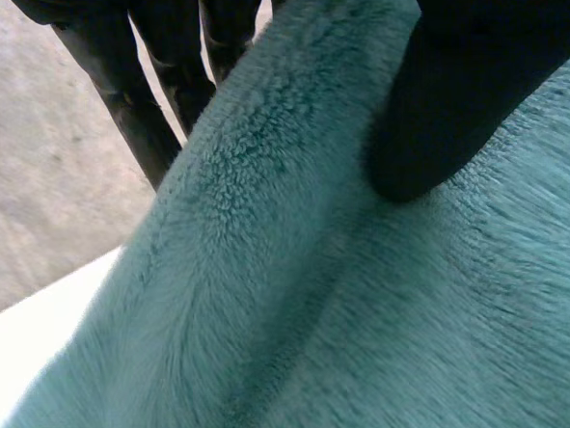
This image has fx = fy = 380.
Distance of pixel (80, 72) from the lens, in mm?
544 mm.
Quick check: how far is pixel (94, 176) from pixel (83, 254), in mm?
115 mm.
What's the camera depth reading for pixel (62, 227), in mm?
521 mm.
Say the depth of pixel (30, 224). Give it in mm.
493 mm.
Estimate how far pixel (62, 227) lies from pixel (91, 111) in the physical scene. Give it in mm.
174 mm.
